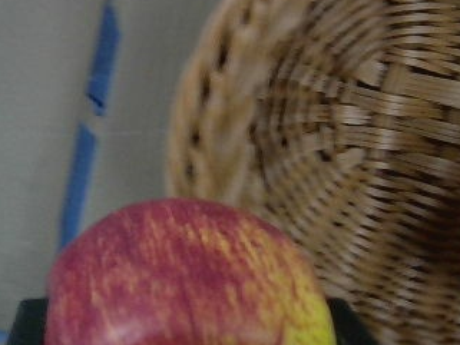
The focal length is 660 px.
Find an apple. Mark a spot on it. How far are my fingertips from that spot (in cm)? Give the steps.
Where the fingertips would meet: pixel (183, 337), depth ≈ 16.0 cm
Apple: pixel (189, 328), depth ≈ 12.0 cm
Ahead = object depth - fingertip depth = 12.0 - 16.0 = -4.0 cm
Right of the fingertips ≈ -0.2 cm
Down from the fingertips ≈ -1.6 cm
Distance = √(ahead² + right² + down²) = √((-4.0)² + (-0.2)² + (-1.6)²) = 4.3 cm
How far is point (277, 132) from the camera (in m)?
0.29
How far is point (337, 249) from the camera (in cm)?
30.3
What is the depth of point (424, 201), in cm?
29.8
